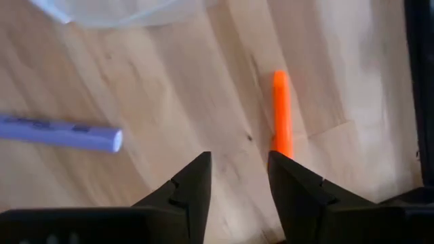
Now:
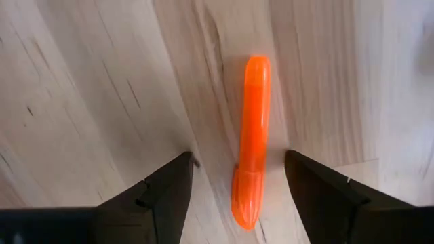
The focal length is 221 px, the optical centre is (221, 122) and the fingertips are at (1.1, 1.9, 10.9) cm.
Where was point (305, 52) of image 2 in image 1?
[303, 66]
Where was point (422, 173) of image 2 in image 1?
[380, 124]
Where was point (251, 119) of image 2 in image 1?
[280, 106]
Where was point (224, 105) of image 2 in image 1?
[262, 100]
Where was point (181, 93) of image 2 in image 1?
[238, 97]
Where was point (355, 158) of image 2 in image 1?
[340, 121]
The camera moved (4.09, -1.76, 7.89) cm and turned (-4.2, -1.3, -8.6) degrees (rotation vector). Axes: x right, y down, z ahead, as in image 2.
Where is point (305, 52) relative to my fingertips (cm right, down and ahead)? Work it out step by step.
Match in image 1: (303, 66)
Lens distortion: small, but the point shifts too little to triangulate reliably
Estimated depth: about 9.4 cm
Right of the camera = (x - centre x) * depth / focal length = (305 - 221) * 9.4 / 221 = 3.6 cm
Down from the camera = (y - centre y) * depth / focal length = (52 - 122) * 9.4 / 221 = -3.0 cm
Offset = (right, down, depth) - fingertips = (3.6, -3.0, 9.4) - (1.1, 1.9, 10.9) = (2.5, -4.9, -1.5) cm
Between the fingers? no
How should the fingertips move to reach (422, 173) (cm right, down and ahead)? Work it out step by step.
Match in image 1: (380, 124)
Lens distortion: small
Without the rotation = (380, 124) rotated by (4.2, 1.3, 8.6) degrees = (386, 132)
Shift in y = 132 - 173 = -41 px
Pixels from centre = 132 - 122 = 10 px
Depth = (focal length * move down - pixels from centre * move ahead) / shift = (221 * (-1.76) - 10 * 7.89) / (-41) = (-388.96 - 78.9) / (-41) = -467.86 / (-41) = 11.4 cm
Right of the camera = (x - centre x) * depth / focal length = (422 - 221) * 11.4 / 221 = 10.4 cm
Down from the camera = (y - centre y) * depth / focal length = (173 - 122) * 11.4 / 221 = 2.6 cm
Offset = (right, down, depth) - fingertips = (10.4, 2.6, 11.4) - (1.1, 1.9, 10.9) = (9.3, 0.7, 0.5) cm
Between the fingers? no
